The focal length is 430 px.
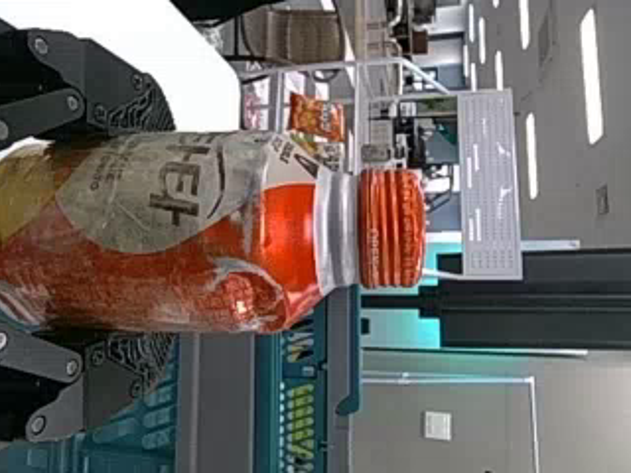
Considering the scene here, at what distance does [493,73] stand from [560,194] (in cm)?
391.0

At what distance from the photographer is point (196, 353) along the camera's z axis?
25.1cm

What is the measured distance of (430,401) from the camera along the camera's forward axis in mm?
2111

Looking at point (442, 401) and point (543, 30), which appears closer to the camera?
point (442, 401)

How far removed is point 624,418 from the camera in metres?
1.877

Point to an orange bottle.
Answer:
[279, 245]

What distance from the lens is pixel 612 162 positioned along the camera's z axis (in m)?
3.591

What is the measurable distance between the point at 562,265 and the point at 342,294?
1228 mm

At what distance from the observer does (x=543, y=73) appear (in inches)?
216.24

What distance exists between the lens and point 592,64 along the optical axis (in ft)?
13.102

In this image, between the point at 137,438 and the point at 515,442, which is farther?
the point at 515,442

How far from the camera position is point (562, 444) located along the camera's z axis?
1932 mm

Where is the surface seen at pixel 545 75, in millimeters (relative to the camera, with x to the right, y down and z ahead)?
(2978, -2085, 5378)

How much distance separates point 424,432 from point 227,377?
2.140 metres

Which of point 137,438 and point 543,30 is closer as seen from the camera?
point 137,438

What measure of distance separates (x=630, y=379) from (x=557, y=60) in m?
4.425

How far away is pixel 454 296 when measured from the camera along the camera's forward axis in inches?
55.88

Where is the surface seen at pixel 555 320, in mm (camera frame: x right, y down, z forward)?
(798, 279, 1385)
